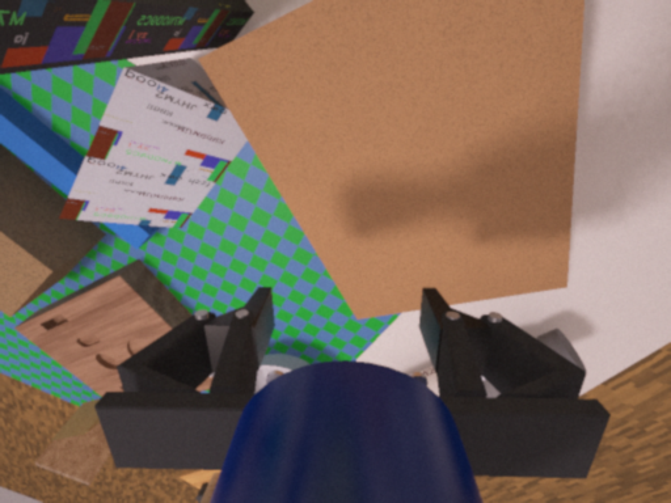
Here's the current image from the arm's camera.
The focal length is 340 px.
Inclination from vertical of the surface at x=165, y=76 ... 1 deg
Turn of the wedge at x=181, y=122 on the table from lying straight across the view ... 47 deg
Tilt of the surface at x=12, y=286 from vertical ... 90 deg
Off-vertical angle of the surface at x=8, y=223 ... 0 deg
